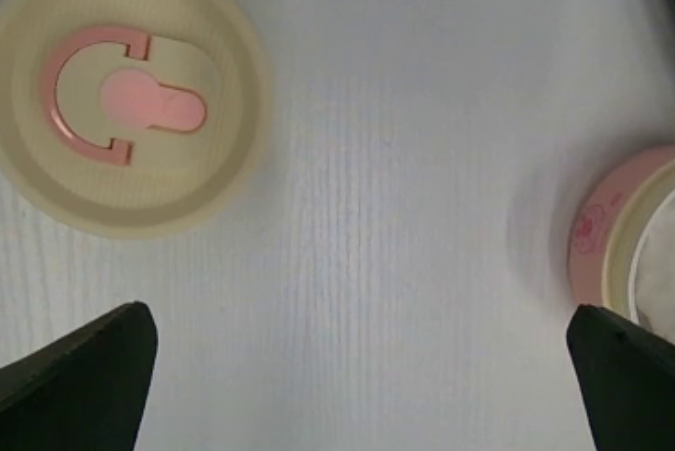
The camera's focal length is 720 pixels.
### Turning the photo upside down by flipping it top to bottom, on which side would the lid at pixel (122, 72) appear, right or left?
Left

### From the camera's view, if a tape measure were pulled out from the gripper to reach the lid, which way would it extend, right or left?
Left

